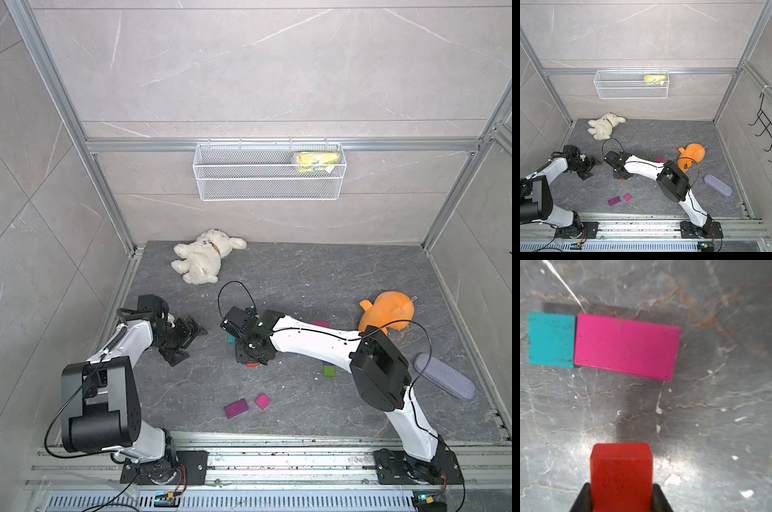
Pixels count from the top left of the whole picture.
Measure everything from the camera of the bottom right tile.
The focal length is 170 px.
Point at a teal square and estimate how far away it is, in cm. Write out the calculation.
Location: (550, 339)
Edges: (529, 340), (575, 340)
Apparent size = 575 − 529 = 46 px
True size ≈ 3.0 cm
Distance from the camera = focal length × true size ÷ apparent size = 170 × 3.0 ÷ 46 = 11.1 cm
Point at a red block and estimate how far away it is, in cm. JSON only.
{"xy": [621, 486], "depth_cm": 7.6}
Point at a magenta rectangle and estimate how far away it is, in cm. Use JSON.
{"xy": [625, 346], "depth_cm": 10.1}
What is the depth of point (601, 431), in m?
0.128
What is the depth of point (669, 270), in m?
0.105
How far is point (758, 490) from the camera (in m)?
0.121
